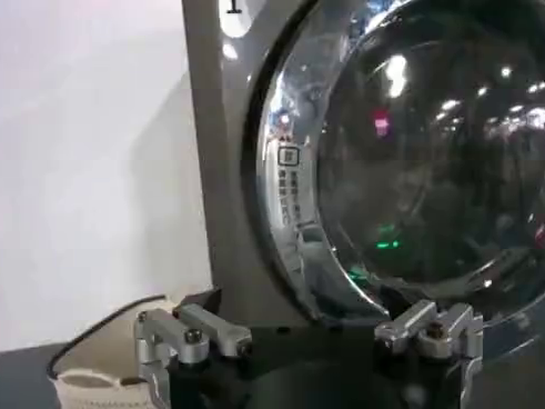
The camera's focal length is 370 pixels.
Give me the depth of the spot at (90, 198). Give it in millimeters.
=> around 1304mm
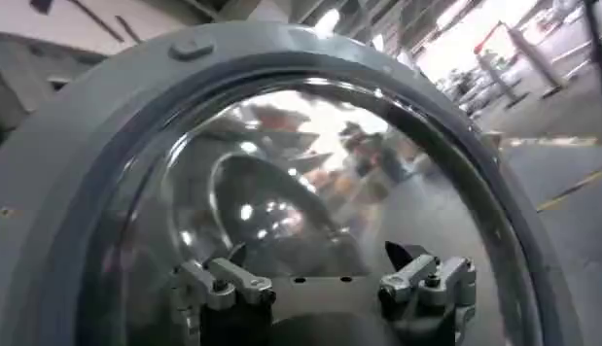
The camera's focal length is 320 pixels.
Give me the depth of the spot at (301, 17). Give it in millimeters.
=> around 5093mm
